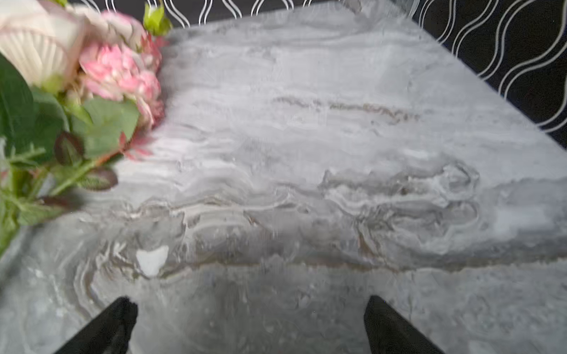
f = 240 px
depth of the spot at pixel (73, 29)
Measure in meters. about 0.147 meters
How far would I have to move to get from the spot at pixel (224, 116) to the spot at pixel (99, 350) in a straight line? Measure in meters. about 0.177 meters
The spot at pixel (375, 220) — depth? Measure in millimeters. about 162 millimeters
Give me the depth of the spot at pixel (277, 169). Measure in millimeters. about 181 millimeters
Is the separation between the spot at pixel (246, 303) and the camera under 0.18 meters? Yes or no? yes
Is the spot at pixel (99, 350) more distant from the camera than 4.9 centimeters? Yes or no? yes
